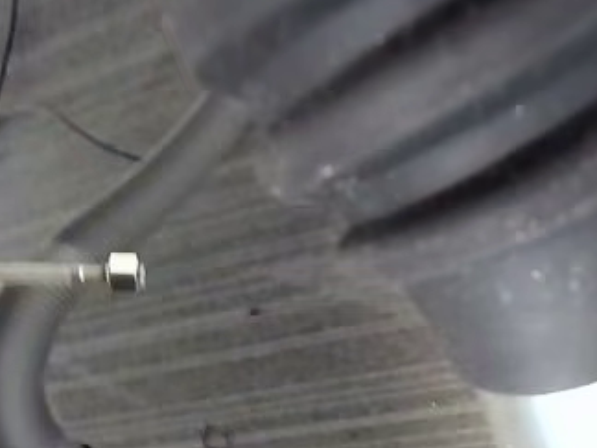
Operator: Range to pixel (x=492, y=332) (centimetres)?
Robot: 6.9 cm
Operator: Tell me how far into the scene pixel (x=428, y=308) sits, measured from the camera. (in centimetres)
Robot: 7.4 cm
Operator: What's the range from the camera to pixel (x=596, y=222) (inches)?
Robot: 2.5 in
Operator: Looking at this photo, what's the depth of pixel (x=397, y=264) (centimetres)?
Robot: 6.8 cm
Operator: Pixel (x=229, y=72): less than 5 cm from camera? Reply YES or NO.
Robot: NO
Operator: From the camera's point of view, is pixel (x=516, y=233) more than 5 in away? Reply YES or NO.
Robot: NO
